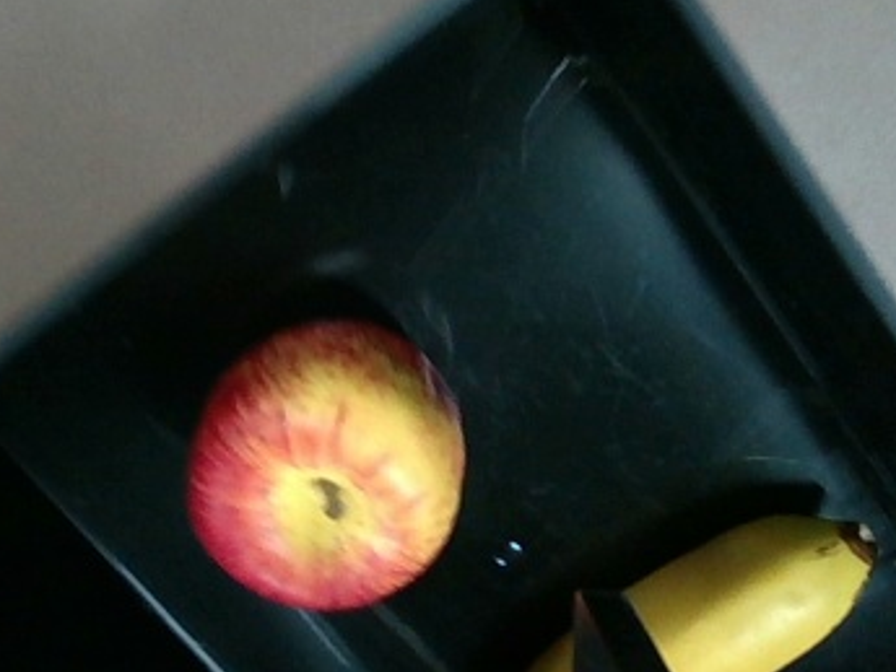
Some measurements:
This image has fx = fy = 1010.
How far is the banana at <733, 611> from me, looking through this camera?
290 mm
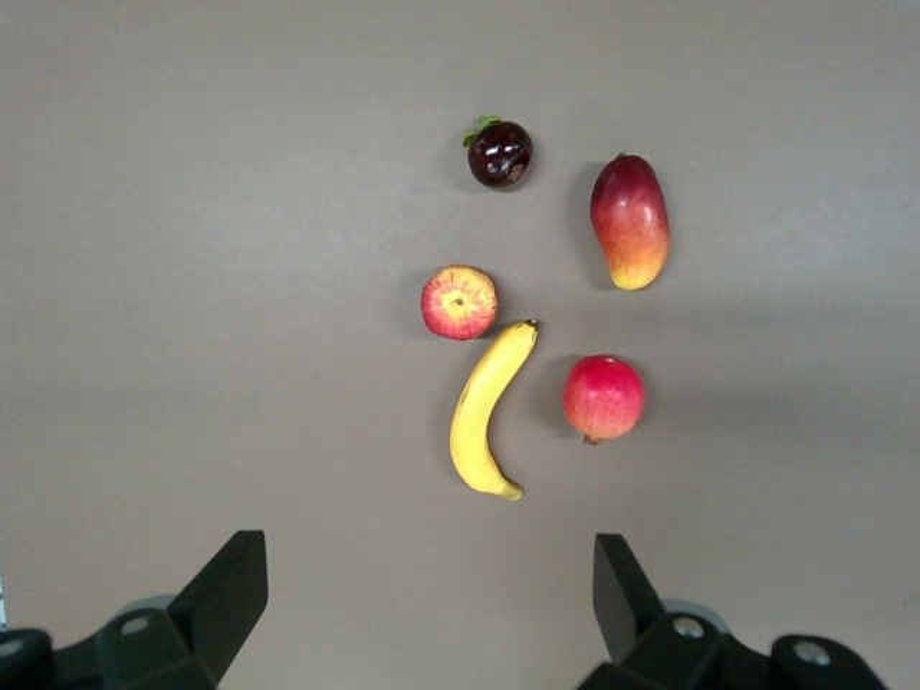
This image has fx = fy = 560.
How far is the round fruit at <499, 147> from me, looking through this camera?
504 mm
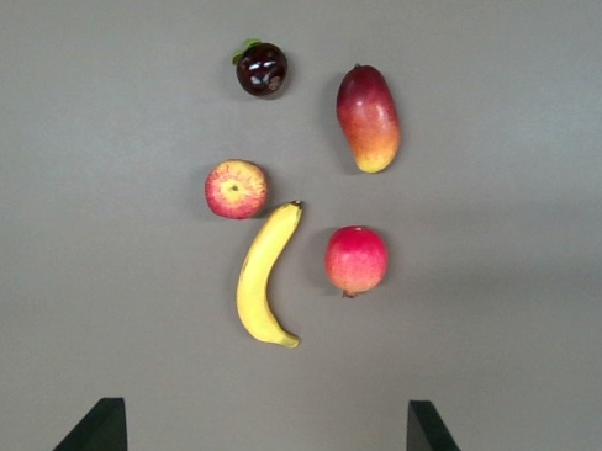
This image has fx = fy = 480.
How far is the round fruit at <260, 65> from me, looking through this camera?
544 mm
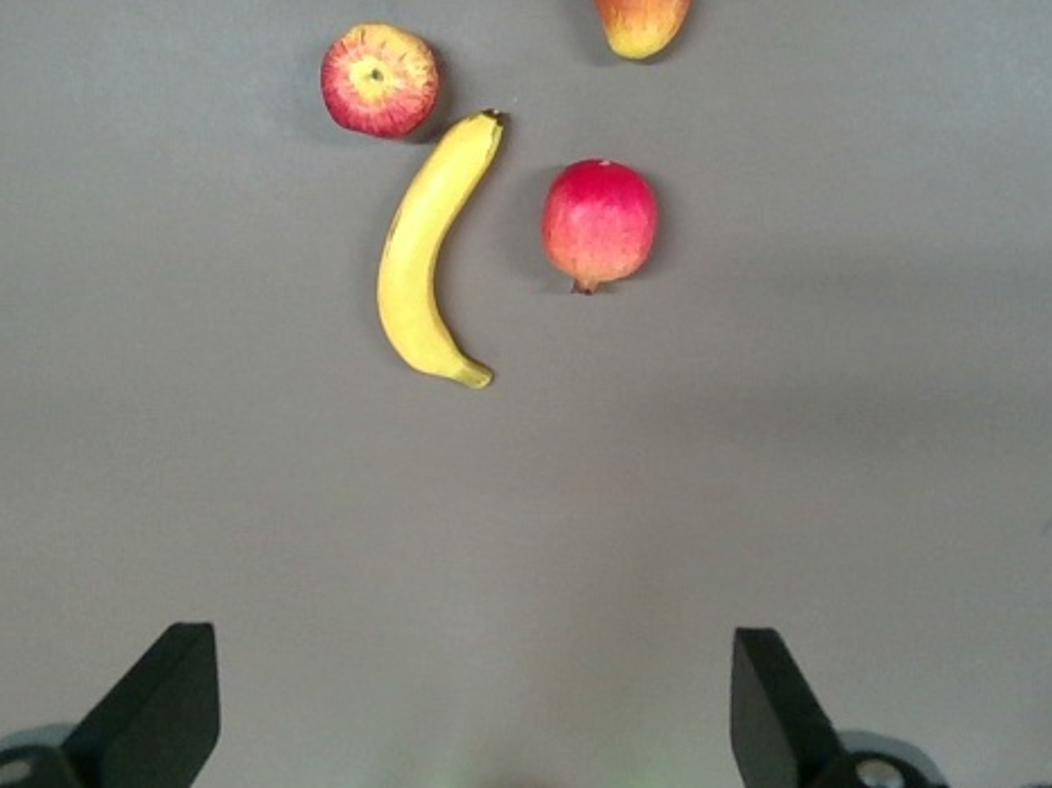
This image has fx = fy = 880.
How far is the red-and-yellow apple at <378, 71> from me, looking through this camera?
538 mm
